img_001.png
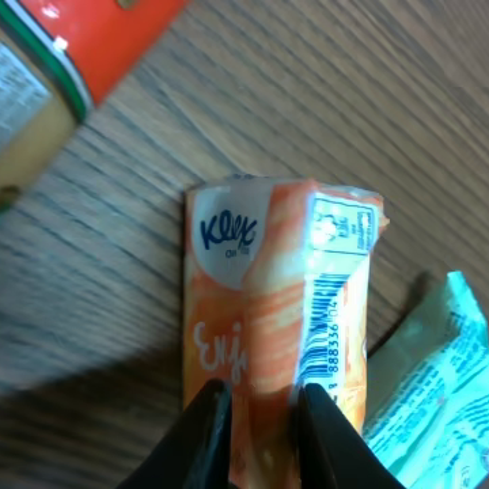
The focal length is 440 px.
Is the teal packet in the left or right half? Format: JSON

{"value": "right"}

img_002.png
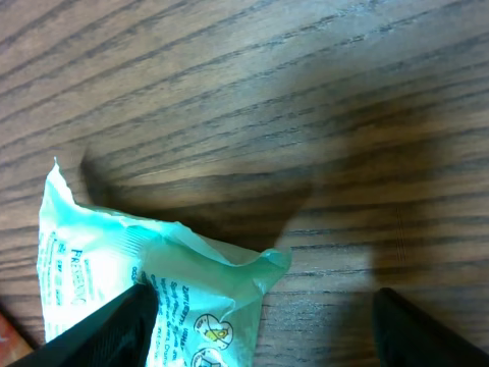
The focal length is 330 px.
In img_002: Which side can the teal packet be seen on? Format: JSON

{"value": "left"}

